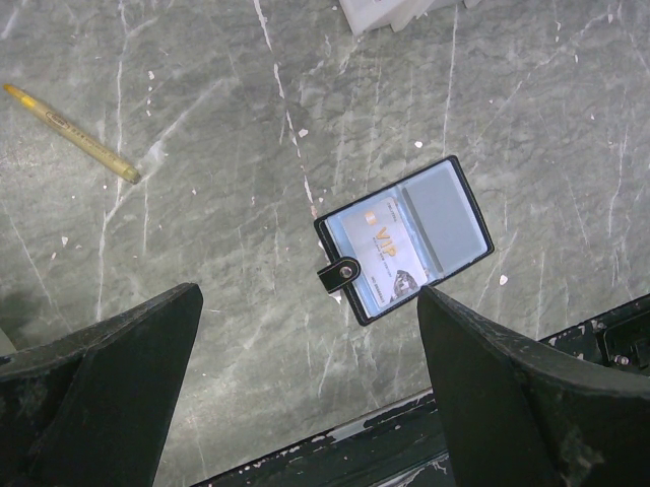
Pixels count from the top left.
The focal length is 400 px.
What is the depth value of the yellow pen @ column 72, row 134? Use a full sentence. The yellow pen @ column 72, row 134 lies at roughly 29.1 cm from the camera.
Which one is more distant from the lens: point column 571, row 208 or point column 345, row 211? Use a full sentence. Of point column 571, row 208 and point column 345, row 211, the one with the larger depth is point column 571, row 208.
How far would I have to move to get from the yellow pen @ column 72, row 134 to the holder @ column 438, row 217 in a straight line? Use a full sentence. From the yellow pen @ column 72, row 134 to the holder @ column 438, row 217 it is 30.7 cm.
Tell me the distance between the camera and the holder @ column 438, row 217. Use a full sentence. The holder @ column 438, row 217 appears at a camera distance of 36.9 cm.
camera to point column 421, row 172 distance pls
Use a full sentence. Point column 421, row 172 lies at roughly 37.1 cm from the camera.
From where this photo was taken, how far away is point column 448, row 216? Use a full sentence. The camera is separated from point column 448, row 216 by 37.2 cm.
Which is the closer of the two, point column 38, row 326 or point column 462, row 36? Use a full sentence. When point column 38, row 326 and point column 462, row 36 are compared by distance to the camera, the closer is point column 38, row 326.
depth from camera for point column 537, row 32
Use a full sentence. Along the camera's viewing axis, point column 537, row 32 is 42.2 cm out.
